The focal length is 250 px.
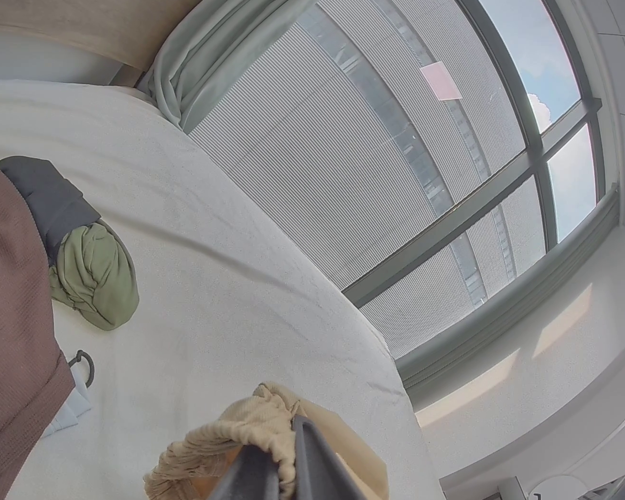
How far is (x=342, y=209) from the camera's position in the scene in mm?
1368

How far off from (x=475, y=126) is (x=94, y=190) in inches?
68.44

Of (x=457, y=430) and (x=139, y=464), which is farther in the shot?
(x=457, y=430)

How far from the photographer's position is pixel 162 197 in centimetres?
48.0

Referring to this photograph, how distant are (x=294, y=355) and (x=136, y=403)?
366 mm

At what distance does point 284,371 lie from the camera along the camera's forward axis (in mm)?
441

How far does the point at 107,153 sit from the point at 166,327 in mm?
404

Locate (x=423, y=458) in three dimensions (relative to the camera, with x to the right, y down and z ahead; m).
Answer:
(0.479, 0.804, 0.747)

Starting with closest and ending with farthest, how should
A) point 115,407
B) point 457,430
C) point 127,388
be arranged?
1. point 115,407
2. point 127,388
3. point 457,430

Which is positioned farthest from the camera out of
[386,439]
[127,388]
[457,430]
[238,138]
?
[457,430]

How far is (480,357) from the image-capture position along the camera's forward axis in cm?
174.3

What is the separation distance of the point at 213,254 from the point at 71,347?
35.6 cm

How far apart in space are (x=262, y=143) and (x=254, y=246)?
2.089ft

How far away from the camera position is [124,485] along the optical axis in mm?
114

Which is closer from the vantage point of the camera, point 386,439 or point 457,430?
point 386,439

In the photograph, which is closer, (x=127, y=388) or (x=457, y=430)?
(x=127, y=388)

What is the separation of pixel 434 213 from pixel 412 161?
36.2 cm

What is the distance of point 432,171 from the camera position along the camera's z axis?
4.463 feet

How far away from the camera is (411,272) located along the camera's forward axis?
4.896ft

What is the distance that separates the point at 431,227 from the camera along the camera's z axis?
4.903ft

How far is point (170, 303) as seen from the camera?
0.32m

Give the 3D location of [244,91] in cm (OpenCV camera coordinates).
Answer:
(-28.4, -72.5, 101.4)

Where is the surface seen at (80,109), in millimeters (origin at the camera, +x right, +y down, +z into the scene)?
(-519, -358, 397)
